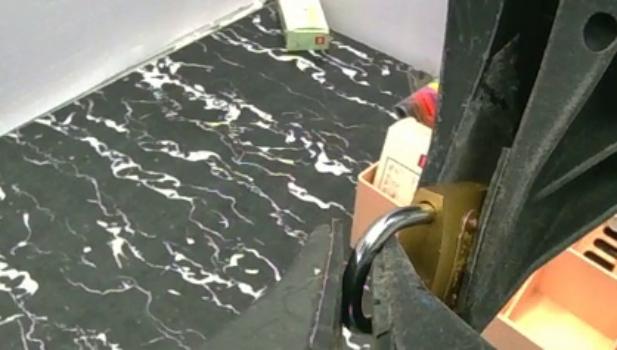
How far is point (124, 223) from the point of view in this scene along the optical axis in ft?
2.04

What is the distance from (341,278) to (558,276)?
0.45m

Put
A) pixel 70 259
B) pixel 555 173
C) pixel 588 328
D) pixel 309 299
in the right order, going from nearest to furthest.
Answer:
pixel 309 299
pixel 555 173
pixel 588 328
pixel 70 259

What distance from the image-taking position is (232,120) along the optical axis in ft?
2.45

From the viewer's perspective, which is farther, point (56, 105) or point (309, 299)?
point (56, 105)

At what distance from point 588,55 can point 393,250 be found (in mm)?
70

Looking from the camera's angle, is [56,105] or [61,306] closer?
[61,306]

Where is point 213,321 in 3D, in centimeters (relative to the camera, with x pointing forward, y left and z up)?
(54.3, 7.8, -12.2)

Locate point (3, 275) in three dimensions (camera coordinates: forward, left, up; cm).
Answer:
(57.0, 25.9, -8.6)

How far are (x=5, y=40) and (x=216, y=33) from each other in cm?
28.0

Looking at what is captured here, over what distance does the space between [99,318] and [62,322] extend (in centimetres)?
2.8

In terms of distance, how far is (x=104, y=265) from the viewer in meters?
0.58

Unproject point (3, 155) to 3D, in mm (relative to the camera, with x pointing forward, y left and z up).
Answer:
(685, 311, 20)

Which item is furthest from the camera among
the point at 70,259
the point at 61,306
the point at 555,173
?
the point at 70,259

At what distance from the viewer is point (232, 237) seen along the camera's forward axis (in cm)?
61.2

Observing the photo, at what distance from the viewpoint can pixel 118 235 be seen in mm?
609

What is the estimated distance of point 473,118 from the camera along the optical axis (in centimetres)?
16.6

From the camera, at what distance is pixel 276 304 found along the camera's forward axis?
0.10m

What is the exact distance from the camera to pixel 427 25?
0.85 m

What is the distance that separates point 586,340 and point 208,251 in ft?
1.11

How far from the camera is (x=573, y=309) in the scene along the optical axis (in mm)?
518

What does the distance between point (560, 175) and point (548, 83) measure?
0.03m
